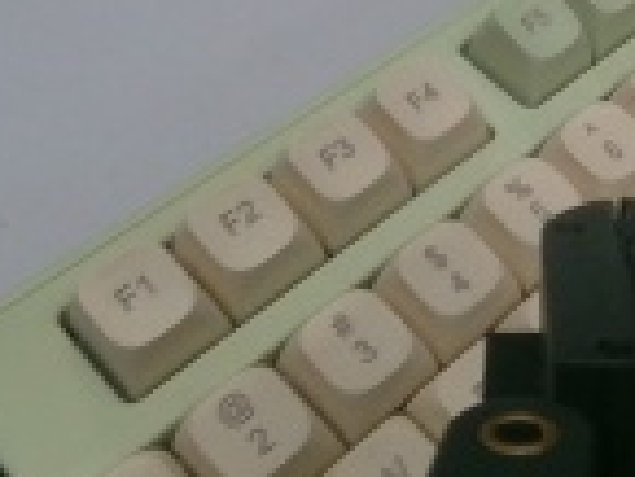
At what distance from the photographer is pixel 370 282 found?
0.507 feet

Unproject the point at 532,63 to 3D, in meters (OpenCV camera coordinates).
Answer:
(0.039, -0.032, 0.169)

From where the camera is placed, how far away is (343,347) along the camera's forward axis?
0.141m

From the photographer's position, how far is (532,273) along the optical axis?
149 mm

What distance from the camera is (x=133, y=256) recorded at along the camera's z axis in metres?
0.149

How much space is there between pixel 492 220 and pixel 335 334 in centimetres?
3.2

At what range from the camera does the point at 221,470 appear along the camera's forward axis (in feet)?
0.436

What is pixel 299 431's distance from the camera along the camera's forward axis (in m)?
0.136

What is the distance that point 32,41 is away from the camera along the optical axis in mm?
236

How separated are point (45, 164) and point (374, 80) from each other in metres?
0.080

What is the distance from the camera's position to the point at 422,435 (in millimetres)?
136

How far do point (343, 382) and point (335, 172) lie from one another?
36 mm

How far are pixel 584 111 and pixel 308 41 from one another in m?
0.086

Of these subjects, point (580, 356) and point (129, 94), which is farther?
point (129, 94)

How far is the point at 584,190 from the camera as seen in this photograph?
157 mm

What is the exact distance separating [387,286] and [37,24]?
0.433 ft

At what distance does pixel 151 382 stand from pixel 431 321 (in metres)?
0.042

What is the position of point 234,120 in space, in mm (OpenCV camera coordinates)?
(-17, -26, 216)

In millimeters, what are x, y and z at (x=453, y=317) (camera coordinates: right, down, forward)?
(21, 12, 144)
